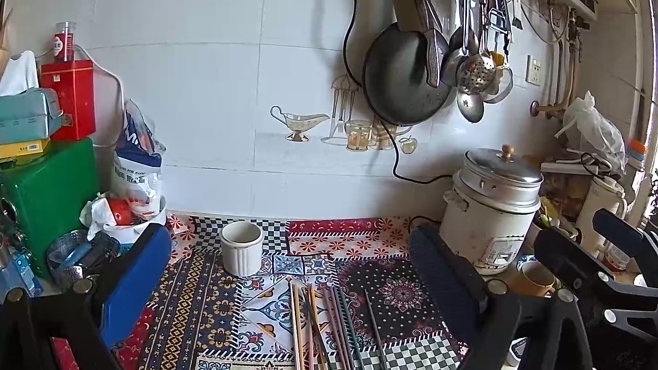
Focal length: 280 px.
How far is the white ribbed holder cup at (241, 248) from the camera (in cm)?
56.7
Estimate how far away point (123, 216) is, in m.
0.525
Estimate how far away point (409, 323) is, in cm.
43.4
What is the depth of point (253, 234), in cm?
58.8
